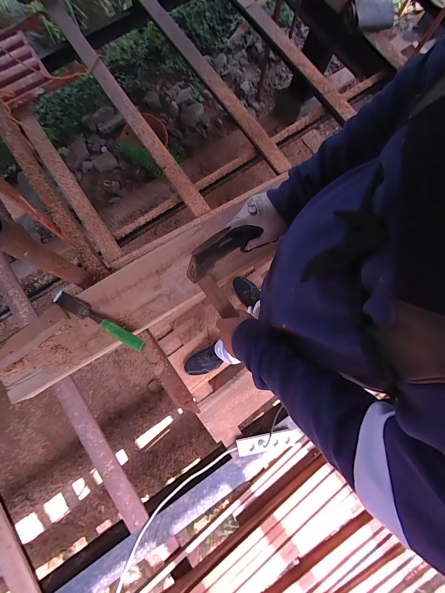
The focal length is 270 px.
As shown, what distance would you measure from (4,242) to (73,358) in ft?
1.043

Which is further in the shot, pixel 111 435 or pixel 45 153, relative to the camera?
pixel 111 435

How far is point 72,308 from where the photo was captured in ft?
1.952

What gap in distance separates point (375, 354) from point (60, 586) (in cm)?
172.1

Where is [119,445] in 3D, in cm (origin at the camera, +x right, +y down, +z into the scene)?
(-81.5, 115.0, 213.5)

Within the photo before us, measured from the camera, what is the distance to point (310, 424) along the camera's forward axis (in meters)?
0.355

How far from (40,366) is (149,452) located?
1.936 m

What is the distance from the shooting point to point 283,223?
0.460 meters

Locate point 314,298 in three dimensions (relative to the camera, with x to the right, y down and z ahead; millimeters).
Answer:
(105, 0, 319)

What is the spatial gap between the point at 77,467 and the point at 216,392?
167.9cm

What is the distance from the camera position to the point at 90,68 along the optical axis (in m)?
1.453

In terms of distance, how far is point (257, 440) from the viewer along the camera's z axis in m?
1.237

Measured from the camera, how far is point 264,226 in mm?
460

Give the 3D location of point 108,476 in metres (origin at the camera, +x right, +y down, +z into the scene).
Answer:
(-0.514, 0.795, 1.230)

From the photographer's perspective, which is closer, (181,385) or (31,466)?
(181,385)

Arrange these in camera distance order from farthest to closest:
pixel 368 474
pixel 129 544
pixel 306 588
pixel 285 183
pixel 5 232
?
pixel 306 588 > pixel 129 544 > pixel 285 183 > pixel 5 232 > pixel 368 474

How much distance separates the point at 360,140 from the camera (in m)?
0.386

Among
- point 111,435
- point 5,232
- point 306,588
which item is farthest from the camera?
point 111,435

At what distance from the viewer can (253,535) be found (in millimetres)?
1220

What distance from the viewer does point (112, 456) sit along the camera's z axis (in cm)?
125.0

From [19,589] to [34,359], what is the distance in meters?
1.411

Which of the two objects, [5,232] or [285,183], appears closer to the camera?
[5,232]

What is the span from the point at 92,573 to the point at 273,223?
1.633m
